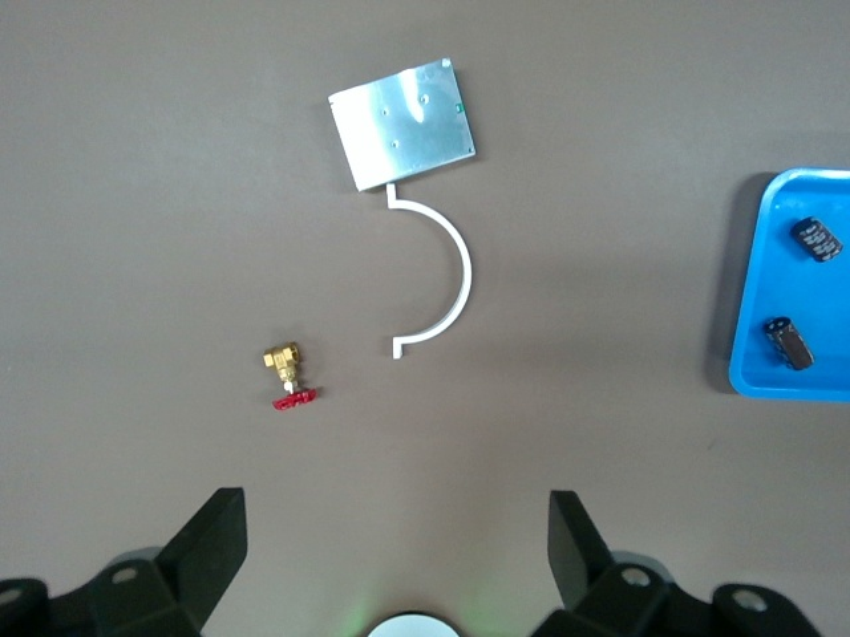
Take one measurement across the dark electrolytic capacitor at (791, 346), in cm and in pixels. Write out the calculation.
Physical size ≈ 7.0 cm
Endpoints: (773, 320), (806, 368)
Size in pixels = √((806 − 773)² + (368 − 320)²) = 58 px
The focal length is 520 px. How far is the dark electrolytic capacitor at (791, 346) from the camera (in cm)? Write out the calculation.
Distance from the camera = focal length × physical size / size in pixels = 520 × 7.0 / 58 = 62.8 cm
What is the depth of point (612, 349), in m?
0.626
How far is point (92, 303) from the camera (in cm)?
61.0
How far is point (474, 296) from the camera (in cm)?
61.0
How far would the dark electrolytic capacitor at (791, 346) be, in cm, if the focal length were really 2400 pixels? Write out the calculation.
Distance from the camera = focal length × physical size / size in pixels = 2400 × 7.0 / 58 = 289.7 cm
